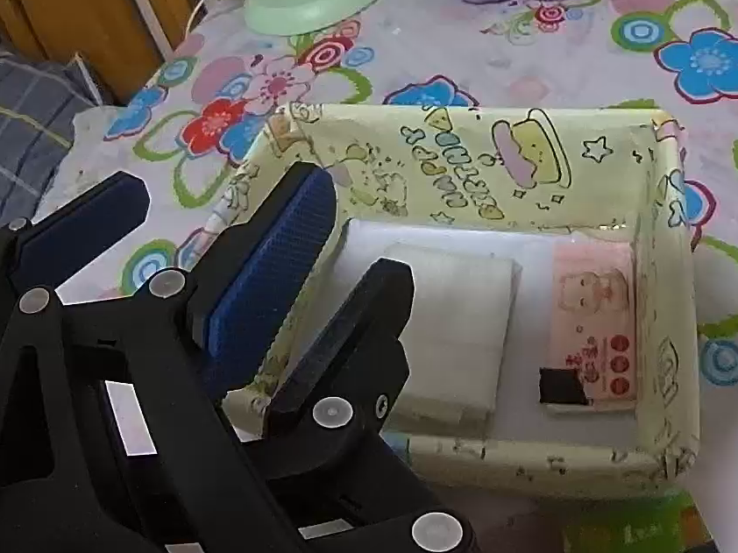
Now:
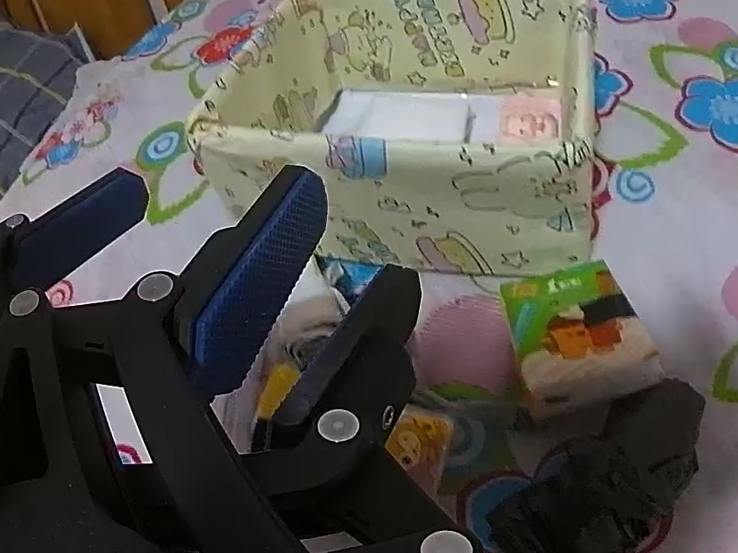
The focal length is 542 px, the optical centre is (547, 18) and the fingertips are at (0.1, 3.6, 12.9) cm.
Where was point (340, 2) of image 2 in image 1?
[334, 132]
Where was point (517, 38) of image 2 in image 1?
[575, 183]
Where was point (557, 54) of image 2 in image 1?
[628, 199]
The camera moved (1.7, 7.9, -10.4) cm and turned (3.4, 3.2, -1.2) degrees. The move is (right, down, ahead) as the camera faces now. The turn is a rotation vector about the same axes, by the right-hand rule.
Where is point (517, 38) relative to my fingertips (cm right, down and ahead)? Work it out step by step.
Match in image 1: (575, 183)
Lens distortion: small
Without the rotation = (575, 183) rotated by (-3.4, -3.2, 1.2) degrees = (541, 219)
Parallax in y = 219 − 38 = 181 px
Pixels from centre = 219 − 18 = 201 px
Depth = (focal length × move down − pixels from centre × move ahead) / parallax = (542 × 7.9 − 201 × (-10.4)) / 181 = (4281.8 − (-2090.4)) / 181 = 6372.2 / 181 = 35.2 cm
Right of the camera = (x − centre x) × depth / focal length = (517 − 547) × 35.2 / 542 = -1.9 cm
Down from the camera = (y − centre y) × depth / focal length = (38 − 18) × 35.2 / 542 = 1.3 cm
From the fingertips = (right, down, depth) − fingertips = (-1.9, 1.3, 35.2) − (0.1, 3.6, 12.9) = (-2.0, -2.3, 22.3) cm
Between the fingers? no
